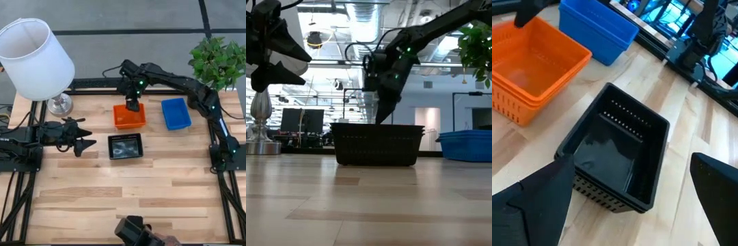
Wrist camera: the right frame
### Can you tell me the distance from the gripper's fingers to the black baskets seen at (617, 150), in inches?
8.7 inches.

